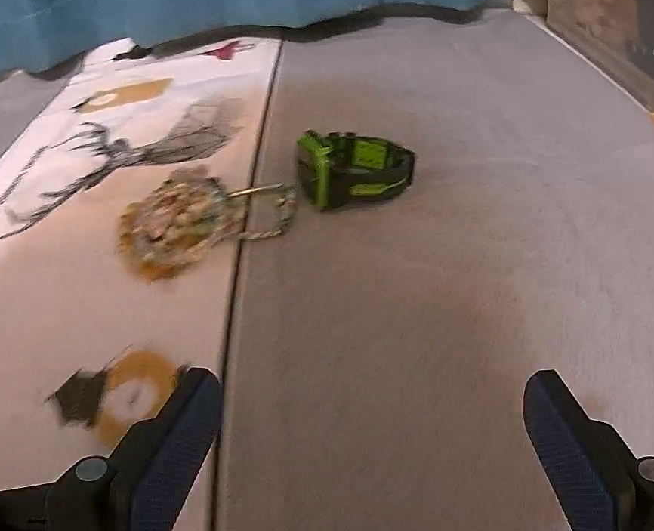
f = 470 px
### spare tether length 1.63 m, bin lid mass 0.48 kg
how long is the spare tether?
The spare tether is 1.63 m long.

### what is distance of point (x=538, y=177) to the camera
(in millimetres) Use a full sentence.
From the viewpoint of this photo, point (x=538, y=177) is 287 millimeters away.

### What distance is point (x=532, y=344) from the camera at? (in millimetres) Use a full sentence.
The camera sees point (x=532, y=344) at a depth of 200 millimeters.

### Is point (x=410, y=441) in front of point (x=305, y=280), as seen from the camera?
yes

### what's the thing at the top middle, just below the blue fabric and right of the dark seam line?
It's a black and green wristwatch with its strap curled round.

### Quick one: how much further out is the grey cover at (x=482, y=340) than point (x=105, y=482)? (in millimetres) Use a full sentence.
The depth gap between point (x=105, y=482) and the farther grey cover at (x=482, y=340) is 135 millimeters.

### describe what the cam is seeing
A black and green watch and a beaded, braided piece lie on a pale surface with printed drawings on its left side, with blue fabric along the top and two dark gripper fingers at the bottom.

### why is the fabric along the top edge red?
It's blue, not red.

